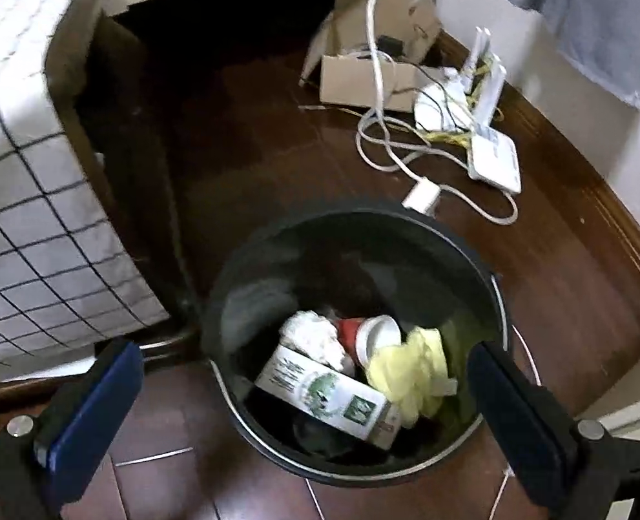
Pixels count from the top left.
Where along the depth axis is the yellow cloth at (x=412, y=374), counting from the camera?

~36.0 centimetres

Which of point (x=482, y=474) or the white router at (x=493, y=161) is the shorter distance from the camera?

point (x=482, y=474)

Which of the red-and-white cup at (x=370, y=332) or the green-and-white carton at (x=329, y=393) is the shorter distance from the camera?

the green-and-white carton

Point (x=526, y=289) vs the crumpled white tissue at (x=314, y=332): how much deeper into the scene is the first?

~16.5 centimetres

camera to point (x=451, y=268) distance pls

~35.2 centimetres

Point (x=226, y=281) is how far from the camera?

~31.0 centimetres

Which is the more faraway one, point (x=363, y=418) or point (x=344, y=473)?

point (x=363, y=418)

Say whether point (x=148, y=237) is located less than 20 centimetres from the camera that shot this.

no

